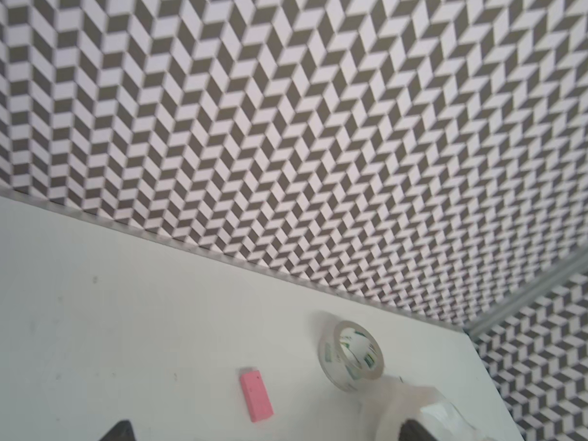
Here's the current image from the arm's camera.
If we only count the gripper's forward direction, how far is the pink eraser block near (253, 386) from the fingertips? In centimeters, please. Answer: 26 cm
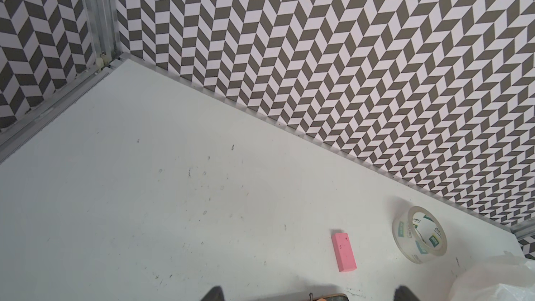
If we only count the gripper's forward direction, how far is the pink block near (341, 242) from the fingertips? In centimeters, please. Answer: 26 cm
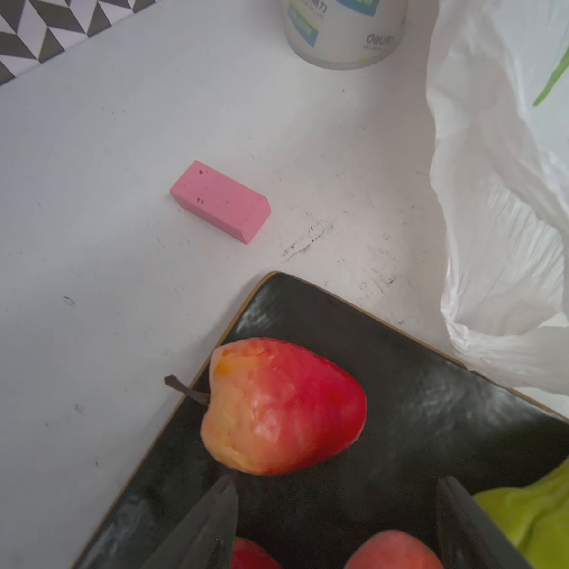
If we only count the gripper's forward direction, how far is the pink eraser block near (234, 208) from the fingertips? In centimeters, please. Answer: 15 cm
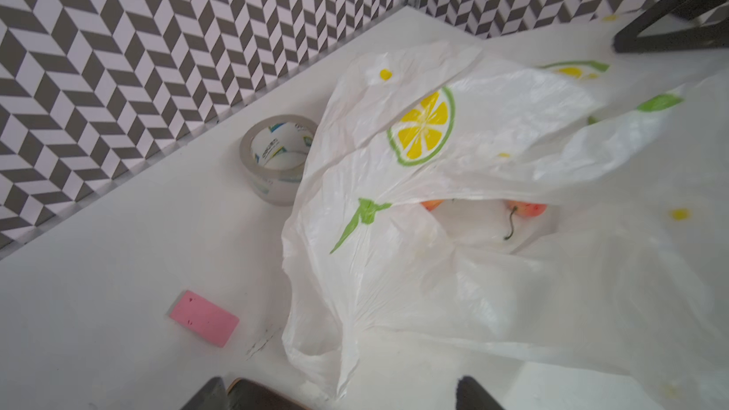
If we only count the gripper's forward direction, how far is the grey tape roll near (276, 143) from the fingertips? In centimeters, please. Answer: 33 cm
